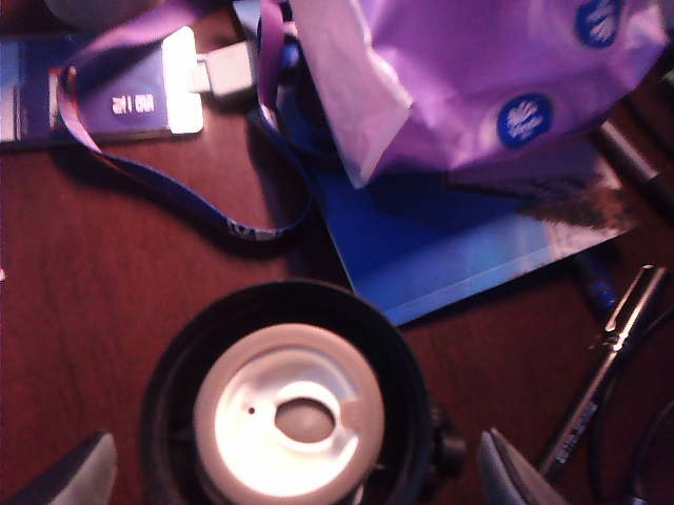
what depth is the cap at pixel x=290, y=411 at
About 10.5cm

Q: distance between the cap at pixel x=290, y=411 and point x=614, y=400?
About 18.4cm

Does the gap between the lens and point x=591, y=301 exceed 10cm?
Yes

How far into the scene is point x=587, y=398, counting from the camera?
About 21.6cm

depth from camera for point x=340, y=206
About 23.1cm

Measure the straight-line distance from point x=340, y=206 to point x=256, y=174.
About 4.6cm

